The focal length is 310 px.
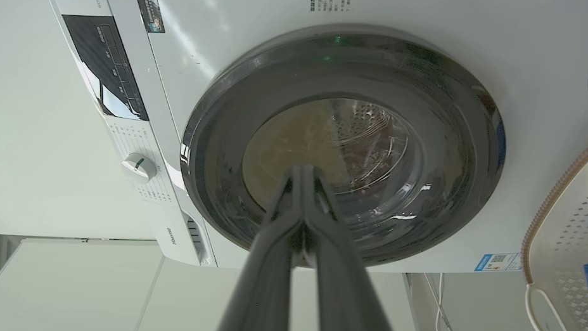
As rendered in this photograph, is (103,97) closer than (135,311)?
Yes

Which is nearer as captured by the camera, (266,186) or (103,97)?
(103,97)

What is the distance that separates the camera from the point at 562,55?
381 mm

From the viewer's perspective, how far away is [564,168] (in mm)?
499

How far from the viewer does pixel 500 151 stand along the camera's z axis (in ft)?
1.384

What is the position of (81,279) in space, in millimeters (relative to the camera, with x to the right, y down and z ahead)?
(-973, 520, 1430)

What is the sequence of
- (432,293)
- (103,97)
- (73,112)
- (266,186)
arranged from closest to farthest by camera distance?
1. (103,97)
2. (266,186)
3. (73,112)
4. (432,293)

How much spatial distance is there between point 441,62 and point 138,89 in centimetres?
40.0

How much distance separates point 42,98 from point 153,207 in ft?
2.657

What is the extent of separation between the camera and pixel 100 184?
4.360 ft

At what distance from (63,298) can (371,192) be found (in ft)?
4.835

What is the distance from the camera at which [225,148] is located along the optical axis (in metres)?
0.462

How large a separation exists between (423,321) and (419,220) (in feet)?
3.190

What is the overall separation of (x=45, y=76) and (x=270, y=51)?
1048mm

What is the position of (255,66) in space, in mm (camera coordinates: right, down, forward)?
(-45, -114, 354)

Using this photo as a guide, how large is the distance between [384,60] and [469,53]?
0.417ft

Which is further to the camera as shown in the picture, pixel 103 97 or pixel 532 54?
pixel 103 97

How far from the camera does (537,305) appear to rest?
0.488 meters

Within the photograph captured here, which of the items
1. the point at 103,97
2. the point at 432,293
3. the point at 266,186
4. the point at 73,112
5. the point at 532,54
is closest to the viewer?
the point at 532,54

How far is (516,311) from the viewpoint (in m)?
0.769

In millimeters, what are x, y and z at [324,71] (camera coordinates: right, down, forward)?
(35, -111, 364)

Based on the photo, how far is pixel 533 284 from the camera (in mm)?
509

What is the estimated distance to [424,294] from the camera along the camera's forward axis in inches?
54.49
